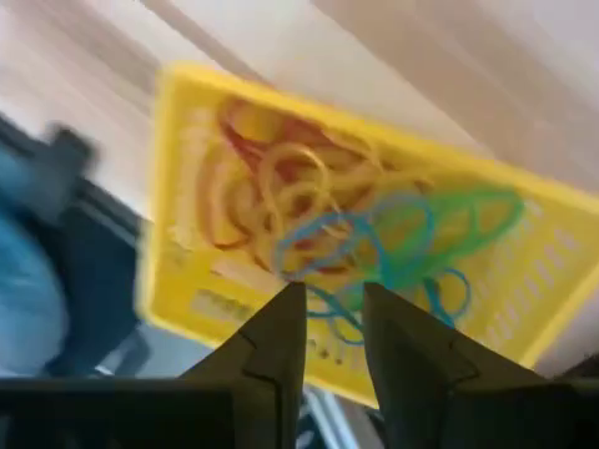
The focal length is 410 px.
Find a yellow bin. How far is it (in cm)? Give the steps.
Location: (569, 256)
Edges: (150, 191), (563, 326)
Apparent size = √((563 - 150)² + (326 - 191)²) = 435 px
Physical size ≈ 15.4 cm
Distance from the camera = focal length × physical size / apparent size = 410 × 15.4 / 435 = 14.5 cm
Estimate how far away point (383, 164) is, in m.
0.18
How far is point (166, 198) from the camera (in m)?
0.15
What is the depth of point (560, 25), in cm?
14.7
